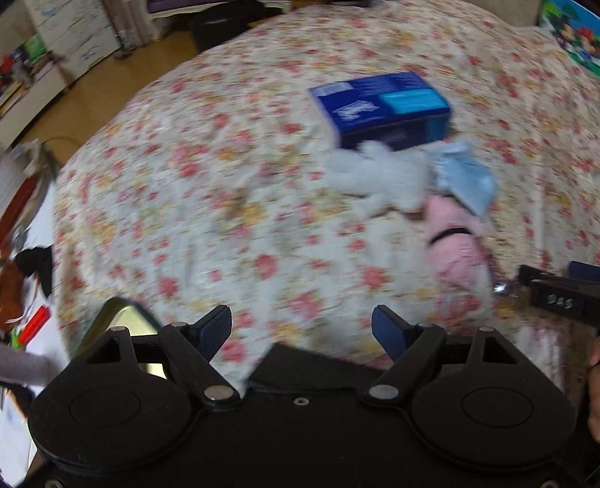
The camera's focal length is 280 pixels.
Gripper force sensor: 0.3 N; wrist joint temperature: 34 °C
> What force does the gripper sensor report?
0.3 N
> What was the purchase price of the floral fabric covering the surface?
The price of the fabric cannot be determined from the photo.
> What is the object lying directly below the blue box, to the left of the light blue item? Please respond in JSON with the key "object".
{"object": "white plush toy"}
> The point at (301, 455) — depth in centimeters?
4 centimetres
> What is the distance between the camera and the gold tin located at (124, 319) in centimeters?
32 centimetres
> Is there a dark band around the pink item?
Yes, there is.
